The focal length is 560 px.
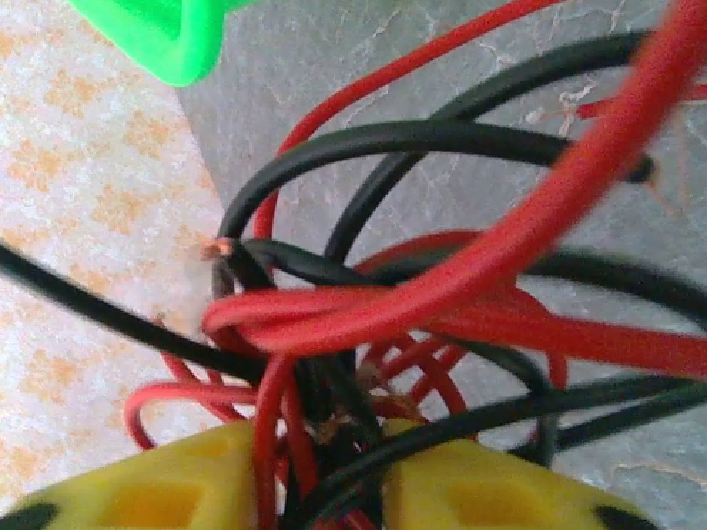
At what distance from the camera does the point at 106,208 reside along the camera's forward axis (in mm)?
598

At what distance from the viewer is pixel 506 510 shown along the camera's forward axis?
74 millimetres

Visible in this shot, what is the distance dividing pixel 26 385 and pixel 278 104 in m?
0.408

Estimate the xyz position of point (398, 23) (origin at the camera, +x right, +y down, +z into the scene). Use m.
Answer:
(0.019, -0.101, 0.228)

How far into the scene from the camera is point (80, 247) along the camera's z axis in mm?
583

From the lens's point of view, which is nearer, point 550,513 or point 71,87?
point 550,513

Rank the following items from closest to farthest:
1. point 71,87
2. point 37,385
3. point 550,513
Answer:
point 550,513
point 37,385
point 71,87

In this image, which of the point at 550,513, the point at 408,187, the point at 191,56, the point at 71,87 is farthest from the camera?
the point at 71,87

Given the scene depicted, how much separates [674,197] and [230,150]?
0.385 meters

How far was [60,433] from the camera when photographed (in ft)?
1.824

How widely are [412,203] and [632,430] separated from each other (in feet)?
0.431

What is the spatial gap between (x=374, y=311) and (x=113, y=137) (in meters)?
0.630

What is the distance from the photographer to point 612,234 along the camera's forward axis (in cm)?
18.1

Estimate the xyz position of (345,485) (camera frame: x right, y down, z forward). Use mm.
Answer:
(-1, 31, 81)

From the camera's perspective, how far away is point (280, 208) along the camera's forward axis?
427 millimetres

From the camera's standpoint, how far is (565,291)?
21.0 centimetres

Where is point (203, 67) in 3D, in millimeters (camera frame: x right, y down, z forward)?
(-48, -63, 171)

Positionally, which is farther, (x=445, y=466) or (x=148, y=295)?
(x=148, y=295)

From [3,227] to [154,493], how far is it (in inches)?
23.40

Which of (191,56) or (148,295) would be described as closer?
(191,56)

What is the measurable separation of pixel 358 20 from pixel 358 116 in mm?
48

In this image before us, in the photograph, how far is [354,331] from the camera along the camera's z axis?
2.51 inches

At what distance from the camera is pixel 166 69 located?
19.3cm
